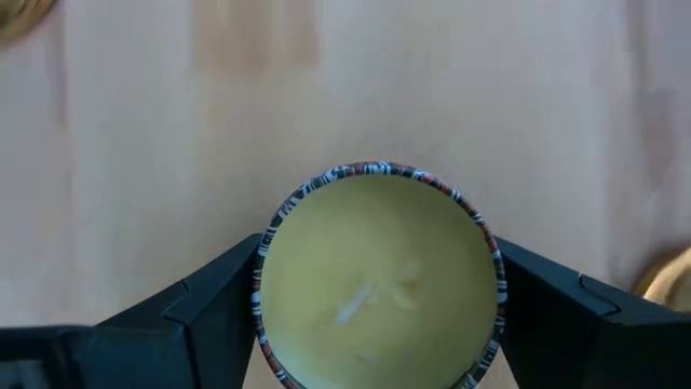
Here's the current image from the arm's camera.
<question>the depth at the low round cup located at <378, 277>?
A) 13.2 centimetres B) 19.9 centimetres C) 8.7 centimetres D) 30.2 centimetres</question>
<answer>C)</answer>
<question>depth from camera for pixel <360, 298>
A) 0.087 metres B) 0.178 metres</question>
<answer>A)</answer>
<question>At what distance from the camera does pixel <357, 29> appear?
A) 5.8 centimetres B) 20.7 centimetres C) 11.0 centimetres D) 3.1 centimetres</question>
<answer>C)</answer>
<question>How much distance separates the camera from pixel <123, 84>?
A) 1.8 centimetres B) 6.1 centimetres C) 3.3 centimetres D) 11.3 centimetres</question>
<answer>D)</answer>
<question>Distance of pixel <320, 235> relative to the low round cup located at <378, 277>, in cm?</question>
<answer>1.8 centimetres.</answer>
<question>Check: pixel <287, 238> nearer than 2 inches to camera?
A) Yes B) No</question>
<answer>B)</answer>
